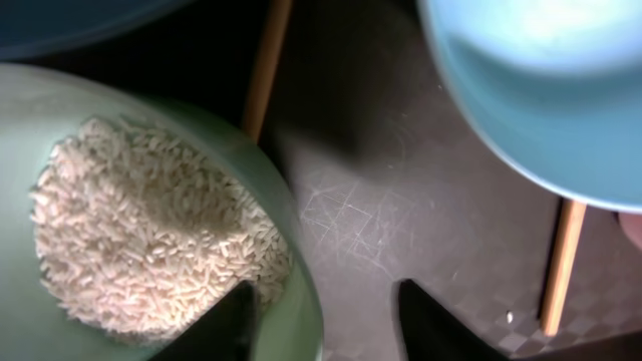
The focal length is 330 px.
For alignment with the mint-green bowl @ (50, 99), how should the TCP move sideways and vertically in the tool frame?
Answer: 7.6cm to the left, 5.3cm up
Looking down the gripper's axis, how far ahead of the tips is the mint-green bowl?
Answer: 2.0cm
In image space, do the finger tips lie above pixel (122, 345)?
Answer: yes
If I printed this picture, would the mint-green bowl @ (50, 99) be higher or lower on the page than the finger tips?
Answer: higher
